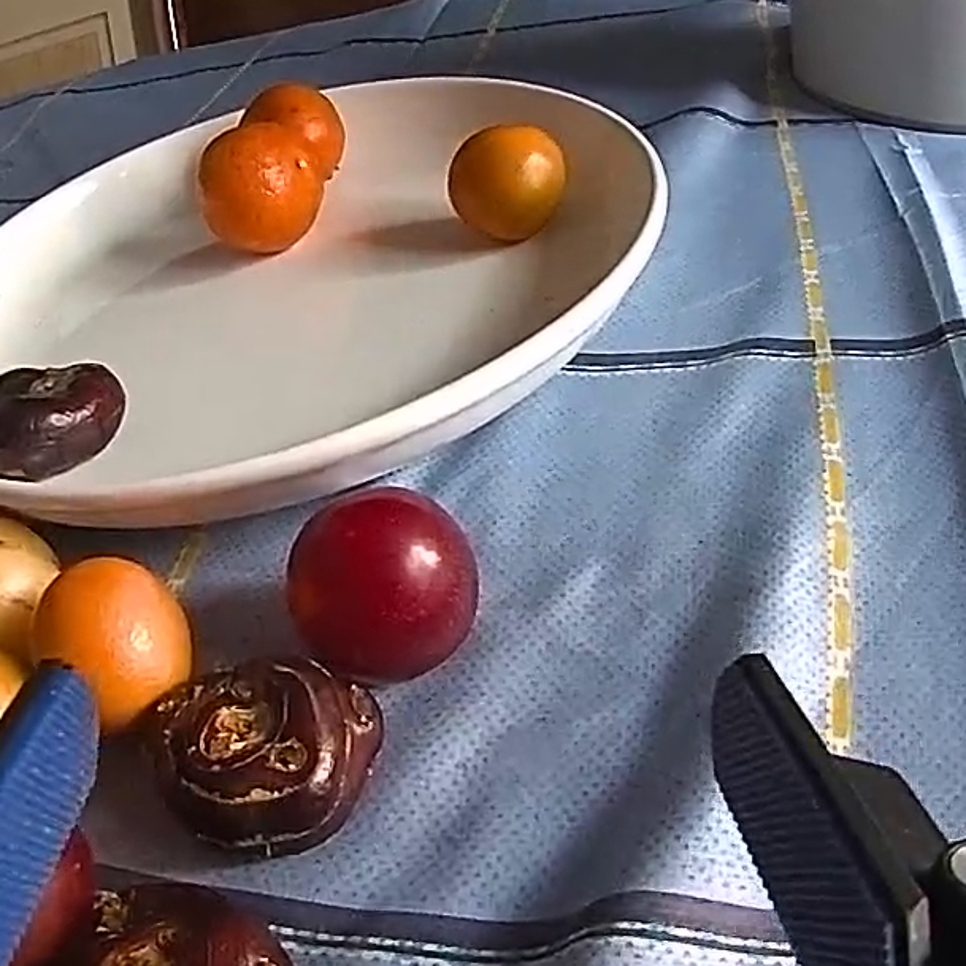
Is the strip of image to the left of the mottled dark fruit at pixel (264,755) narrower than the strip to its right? yes
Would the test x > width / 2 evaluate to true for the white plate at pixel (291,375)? no
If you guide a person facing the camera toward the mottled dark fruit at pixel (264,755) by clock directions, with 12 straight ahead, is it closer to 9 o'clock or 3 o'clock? 3 o'clock
